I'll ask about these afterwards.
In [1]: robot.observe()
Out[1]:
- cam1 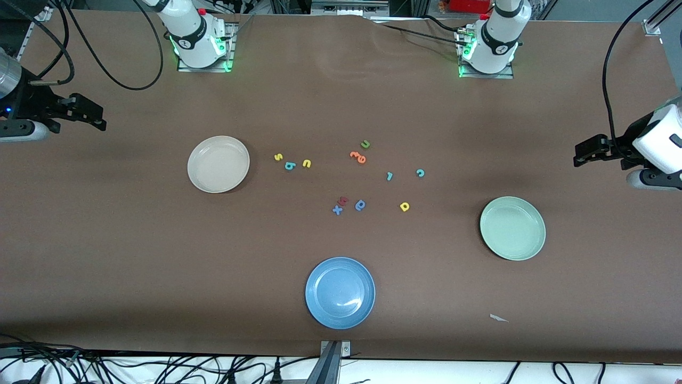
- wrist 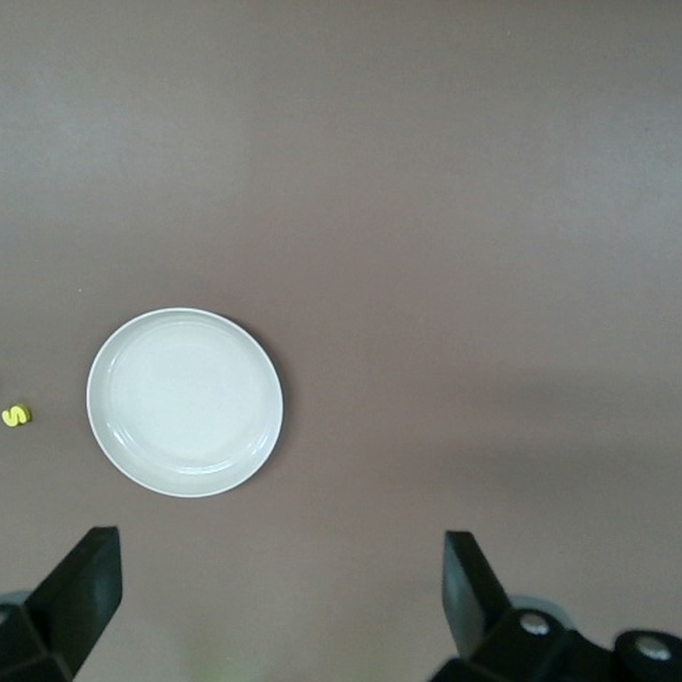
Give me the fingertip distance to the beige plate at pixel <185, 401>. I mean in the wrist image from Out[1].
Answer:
~434 mm
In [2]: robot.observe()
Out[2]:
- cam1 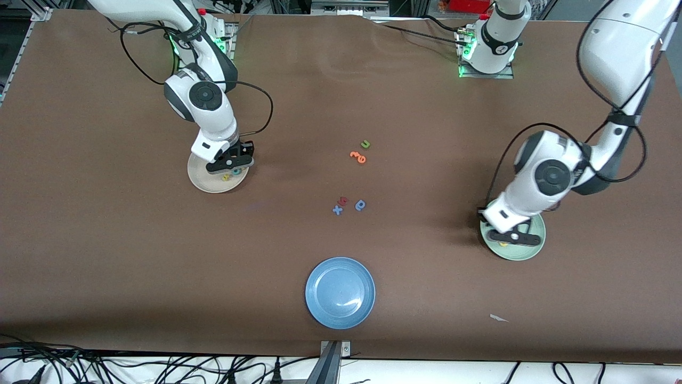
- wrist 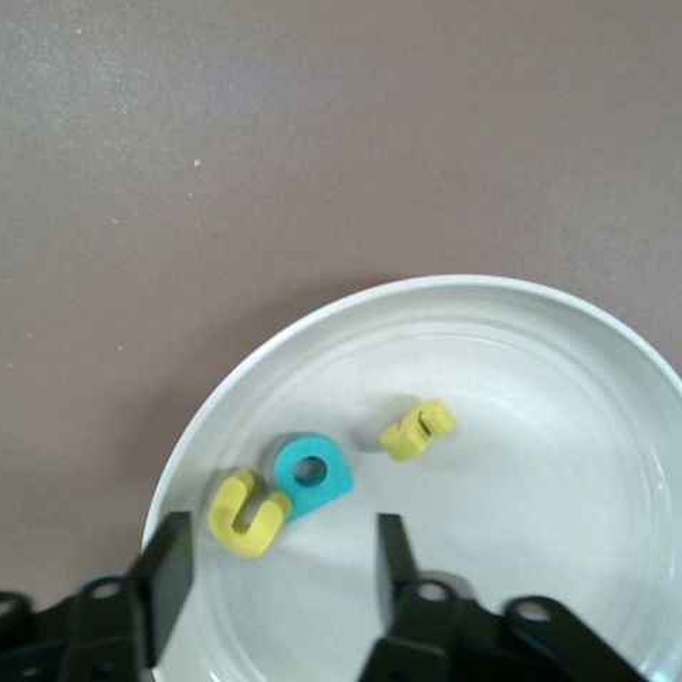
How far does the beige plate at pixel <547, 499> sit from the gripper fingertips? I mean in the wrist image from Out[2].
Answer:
~104 mm
